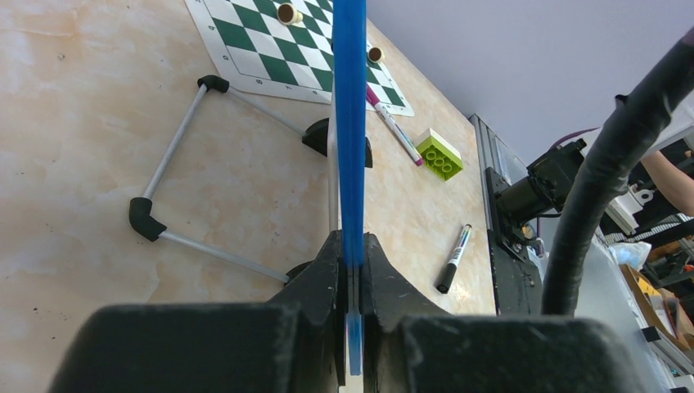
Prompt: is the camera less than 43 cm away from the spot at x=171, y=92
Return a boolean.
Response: True

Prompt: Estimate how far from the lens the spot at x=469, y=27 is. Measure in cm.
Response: 70.4 cm.

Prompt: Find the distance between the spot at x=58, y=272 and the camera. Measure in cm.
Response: 15.9 cm.

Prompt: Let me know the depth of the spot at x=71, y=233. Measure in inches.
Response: 6.7 in.

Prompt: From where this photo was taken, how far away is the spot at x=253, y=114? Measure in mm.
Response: 306 mm.

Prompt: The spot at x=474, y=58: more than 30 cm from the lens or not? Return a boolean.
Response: True

